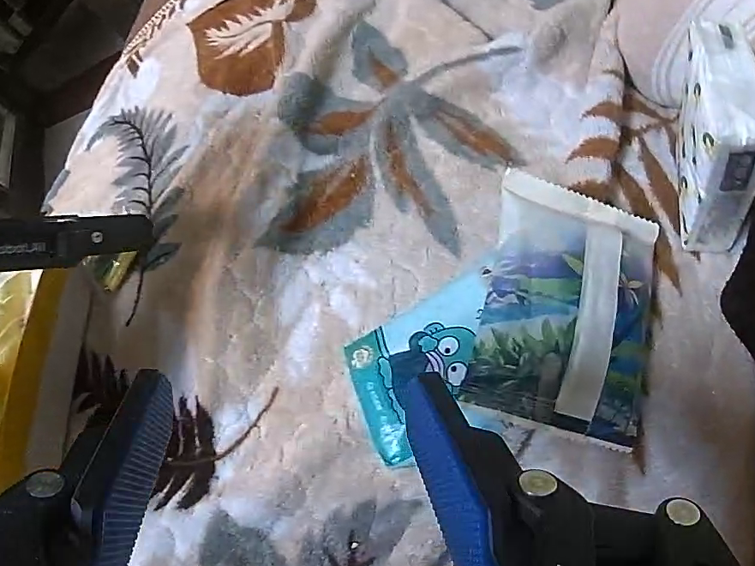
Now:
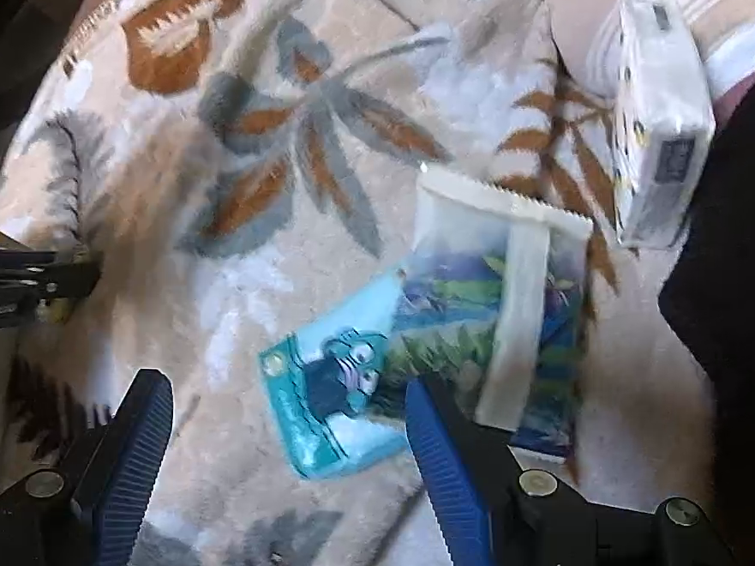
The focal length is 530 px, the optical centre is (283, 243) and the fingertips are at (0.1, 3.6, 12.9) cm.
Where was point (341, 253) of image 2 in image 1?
[422, 251]
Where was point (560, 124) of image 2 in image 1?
[627, 133]
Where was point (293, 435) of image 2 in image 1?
[380, 424]
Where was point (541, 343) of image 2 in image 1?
[614, 338]
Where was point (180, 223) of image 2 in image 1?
[260, 219]
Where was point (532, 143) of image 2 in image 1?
[604, 151]
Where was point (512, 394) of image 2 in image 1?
[589, 386]
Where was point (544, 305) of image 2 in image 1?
[617, 303]
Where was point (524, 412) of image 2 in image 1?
[599, 403]
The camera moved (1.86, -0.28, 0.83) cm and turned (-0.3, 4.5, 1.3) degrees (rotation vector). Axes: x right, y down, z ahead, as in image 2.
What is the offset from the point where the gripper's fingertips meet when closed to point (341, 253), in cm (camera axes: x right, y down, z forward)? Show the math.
In image 1: (422, 251)
Lens distortion: too large to triangulate
Depth by eye ~ 22.0 cm
Right of the camera = (x - centre x) * depth / focal length = (341 - 283) * 22.0 / 530 = 2.4 cm
Down from the camera = (y - centre y) * depth / focal length = (253 - 243) * 22.0 / 530 = 0.4 cm
Offset = (right, down, depth) - fingertips = (2.4, 0.4, 22.0) - (0.1, 3.6, 12.9) = (2.3, -3.2, 9.1) cm
Between the fingers? no
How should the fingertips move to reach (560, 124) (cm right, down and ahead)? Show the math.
In image 1: (627, 133)
Lens distortion: too large to triangulate
Depth by eye ~ 19.7 cm
Right of the camera ~ 11.7 cm
Down from the camera ~ -5.0 cm
Offset = (right, down, depth) - fingertips = (11.7, -5.0, 19.7) - (0.1, 3.6, 12.9) = (11.6, -8.6, 6.8) cm
Between the fingers? no
